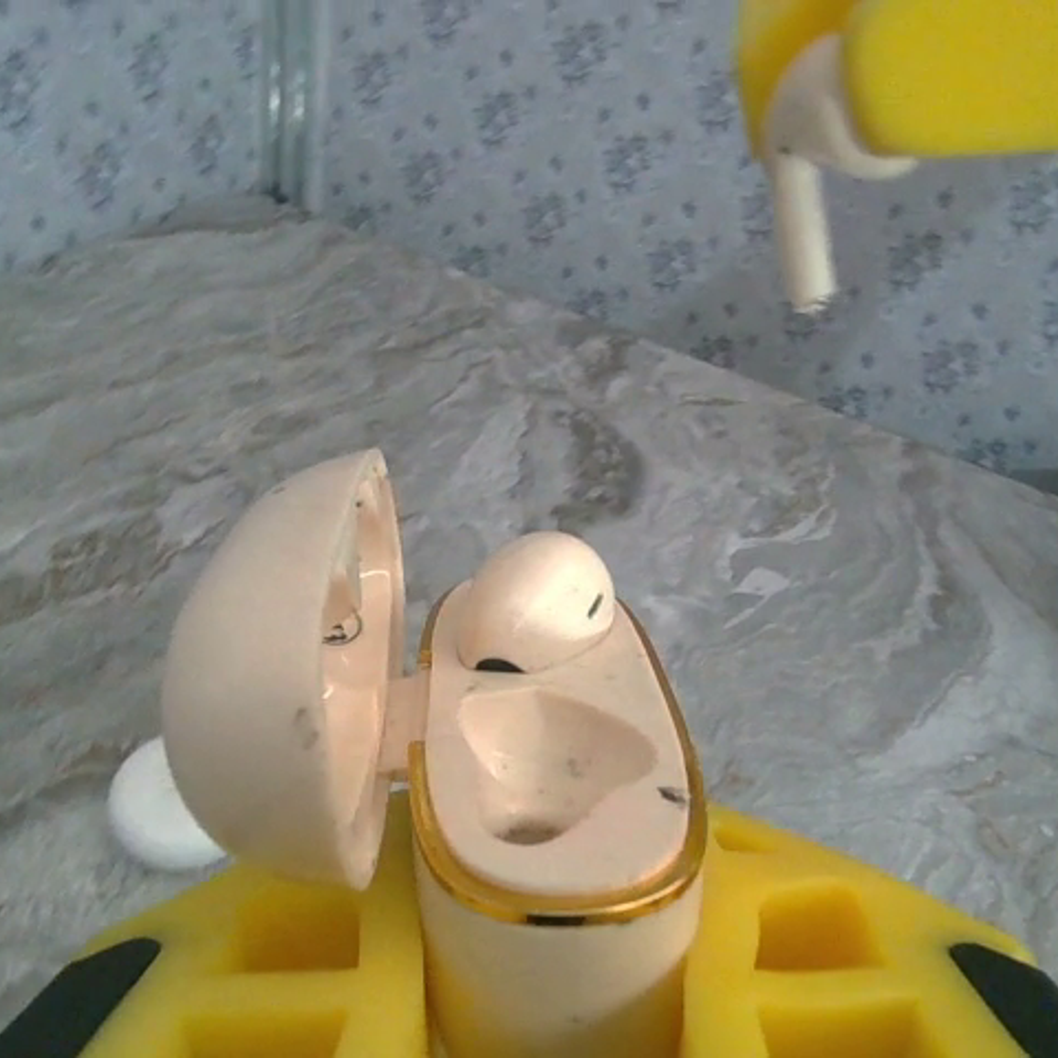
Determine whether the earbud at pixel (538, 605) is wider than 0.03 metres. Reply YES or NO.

NO.

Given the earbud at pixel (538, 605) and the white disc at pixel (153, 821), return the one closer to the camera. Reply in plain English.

Of the earbud at pixel (538, 605) and the white disc at pixel (153, 821), the lower depth value goes to the earbud.

